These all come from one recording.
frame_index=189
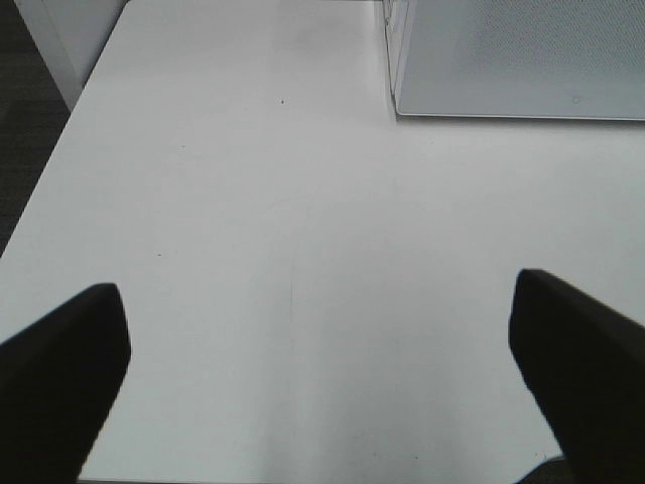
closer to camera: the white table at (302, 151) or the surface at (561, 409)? The surface at (561, 409)
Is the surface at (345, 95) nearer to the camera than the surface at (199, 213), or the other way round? The surface at (199, 213)
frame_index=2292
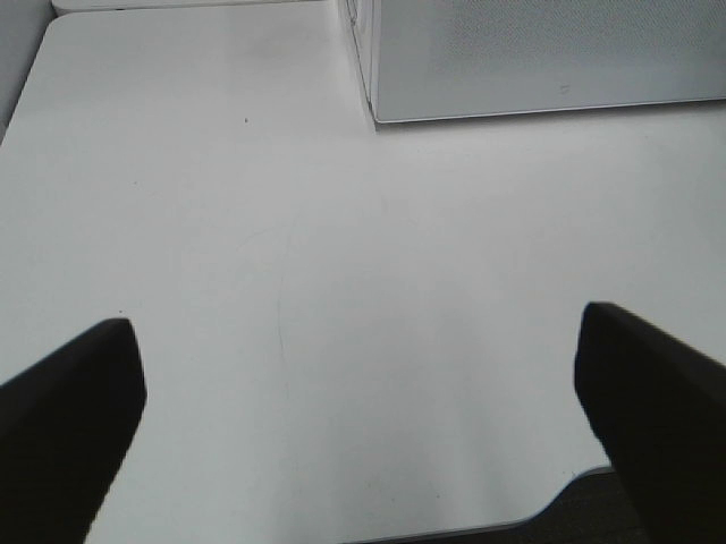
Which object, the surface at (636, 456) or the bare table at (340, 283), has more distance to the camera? The bare table at (340, 283)
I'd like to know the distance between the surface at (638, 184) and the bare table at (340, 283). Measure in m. 0.283 m
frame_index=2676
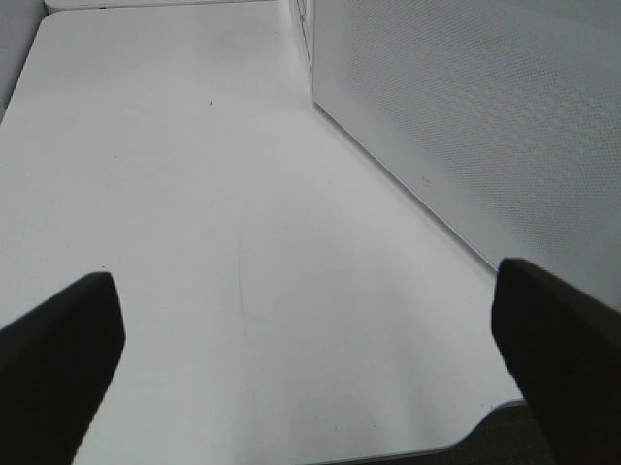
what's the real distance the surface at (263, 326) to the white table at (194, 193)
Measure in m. 0.161 m
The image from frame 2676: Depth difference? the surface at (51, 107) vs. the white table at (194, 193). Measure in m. 0.083 m
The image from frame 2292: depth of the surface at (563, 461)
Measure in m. 0.345 m
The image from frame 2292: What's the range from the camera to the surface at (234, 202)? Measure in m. 0.486 m
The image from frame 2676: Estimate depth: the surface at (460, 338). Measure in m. 0.372 m
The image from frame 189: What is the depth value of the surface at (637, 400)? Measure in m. 0.080 m
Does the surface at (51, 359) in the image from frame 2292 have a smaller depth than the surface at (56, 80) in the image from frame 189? Yes
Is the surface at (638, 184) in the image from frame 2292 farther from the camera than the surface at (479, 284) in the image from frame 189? Yes
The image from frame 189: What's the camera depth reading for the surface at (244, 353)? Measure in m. 0.384 m
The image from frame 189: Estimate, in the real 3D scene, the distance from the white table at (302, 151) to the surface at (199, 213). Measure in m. 0.127 m
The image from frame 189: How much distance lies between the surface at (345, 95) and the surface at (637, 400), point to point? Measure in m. 0.525 m
